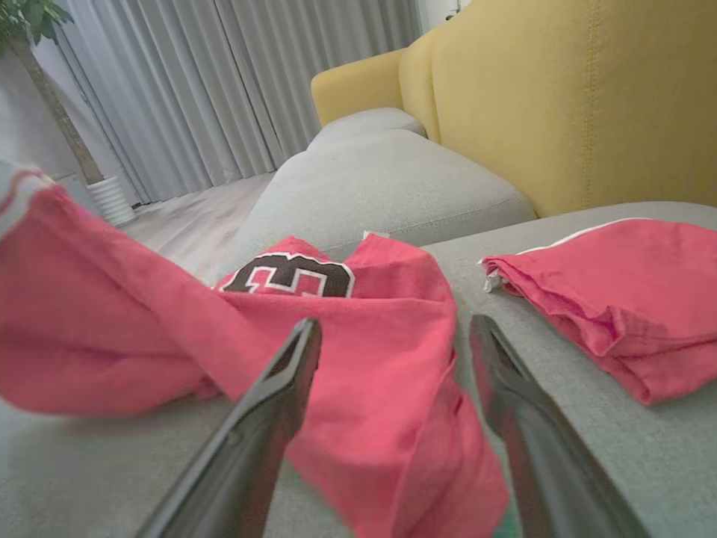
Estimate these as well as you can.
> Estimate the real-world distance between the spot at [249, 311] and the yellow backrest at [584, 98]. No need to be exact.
roughly 50 centimetres
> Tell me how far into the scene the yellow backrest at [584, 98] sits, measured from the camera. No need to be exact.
roughly 46 centimetres
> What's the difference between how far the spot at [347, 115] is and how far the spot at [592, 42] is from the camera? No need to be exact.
roughly 227 centimetres
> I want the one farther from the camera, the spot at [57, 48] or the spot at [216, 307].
the spot at [57, 48]
